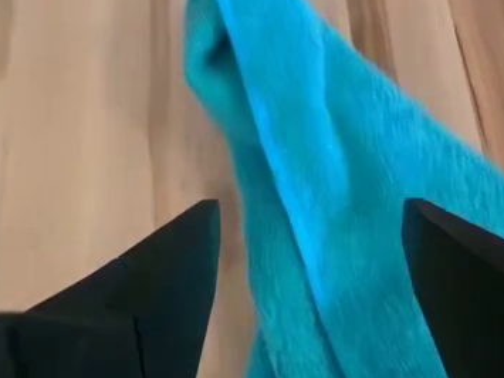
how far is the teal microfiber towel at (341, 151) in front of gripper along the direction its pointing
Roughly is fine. 7cm
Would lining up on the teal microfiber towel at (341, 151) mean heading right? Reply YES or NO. YES
